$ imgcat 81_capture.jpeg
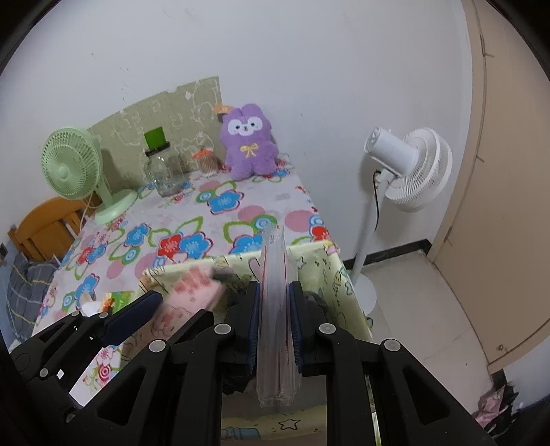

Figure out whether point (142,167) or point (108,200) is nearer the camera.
point (108,200)

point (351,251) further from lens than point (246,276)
yep

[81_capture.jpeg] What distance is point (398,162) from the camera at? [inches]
20.1 inches

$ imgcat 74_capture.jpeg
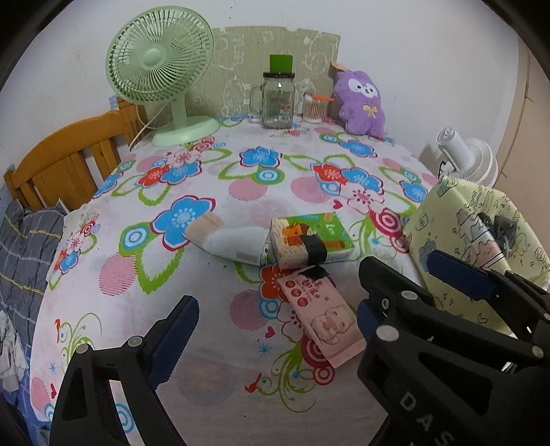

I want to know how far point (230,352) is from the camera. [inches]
5.7 inches

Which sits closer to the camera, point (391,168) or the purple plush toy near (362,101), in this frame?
point (391,168)

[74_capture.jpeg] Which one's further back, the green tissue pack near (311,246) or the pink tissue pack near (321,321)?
the green tissue pack

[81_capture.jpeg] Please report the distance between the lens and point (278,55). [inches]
17.2 inches

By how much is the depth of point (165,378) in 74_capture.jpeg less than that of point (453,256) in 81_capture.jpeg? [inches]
31.7 inches

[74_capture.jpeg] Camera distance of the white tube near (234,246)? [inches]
7.7 inches

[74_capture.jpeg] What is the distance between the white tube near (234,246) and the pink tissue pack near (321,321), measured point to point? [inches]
4.0 inches

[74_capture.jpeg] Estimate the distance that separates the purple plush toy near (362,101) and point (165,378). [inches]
23.9 inches

